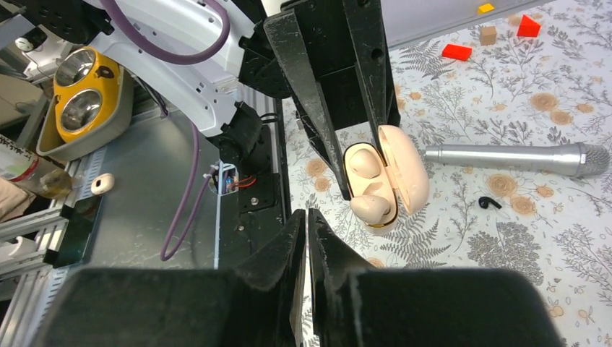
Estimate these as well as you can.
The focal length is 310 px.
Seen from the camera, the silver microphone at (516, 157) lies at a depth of 45.3 cm.
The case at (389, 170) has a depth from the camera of 16.8 cm.
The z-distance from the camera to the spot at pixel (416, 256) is 45.1 cm.
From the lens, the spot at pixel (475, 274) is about 3.3 cm away.
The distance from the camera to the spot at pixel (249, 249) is 53.2 cm.
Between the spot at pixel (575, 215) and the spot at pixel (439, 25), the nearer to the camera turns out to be the spot at pixel (575, 215).
